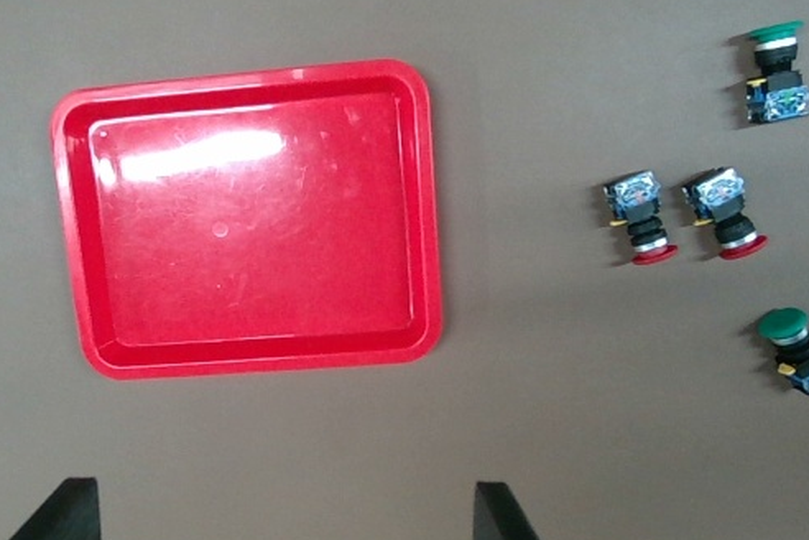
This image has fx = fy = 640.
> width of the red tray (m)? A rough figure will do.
roughly 0.33 meters
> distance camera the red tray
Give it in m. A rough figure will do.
roughly 0.59 meters
